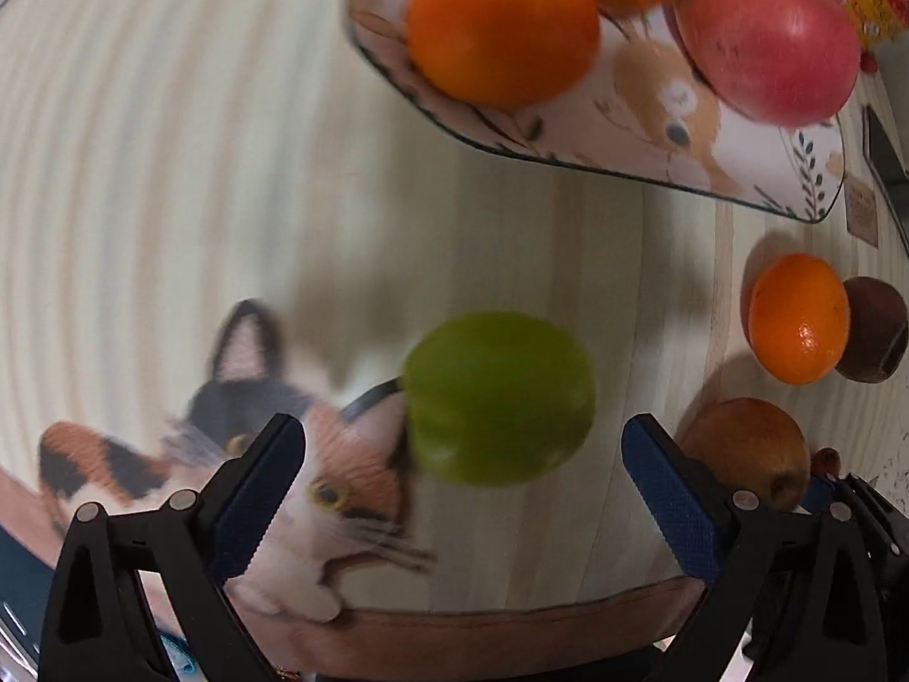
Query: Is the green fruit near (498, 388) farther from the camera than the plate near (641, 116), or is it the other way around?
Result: The plate.
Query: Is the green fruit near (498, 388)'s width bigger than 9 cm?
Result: No.
